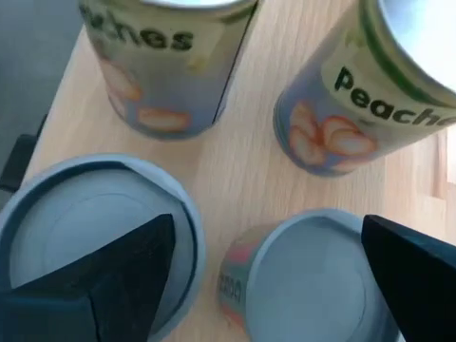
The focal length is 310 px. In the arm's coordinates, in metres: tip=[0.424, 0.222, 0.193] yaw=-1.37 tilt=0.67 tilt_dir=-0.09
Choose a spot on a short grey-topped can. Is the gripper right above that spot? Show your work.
Short grey-topped can: at (316, 275)
Spot straight below the gripper: (272, 226)
Gap right in the picture ≈ 0.016 m
Gap up in the picture ≈ -0.018 m
Picture right, in the arm's axes = (cos(yaw), sin(yaw)) = (cos(-1.37), sin(-1.37)) = (0.199, -0.980)
Picture up, in the arm's axes = (-sin(yaw), cos(yaw)) = (0.980, 0.199)
Move = gap right * picture right + gap up * picture up = 0.016 * (0.199, -0.980) + (-0.018) * (0.980, 0.199) = (-0.014, -0.019) m
Target = tip + move = (0.424, 0.222) + (-0.014, -0.019) = (0.410, 0.203) m
Distance to move = sqrt((-0.014)^2 + (-0.019)^2) = 0.024 m
Lined up (within 0.02 m)? 0.024 >= 0.02, so no
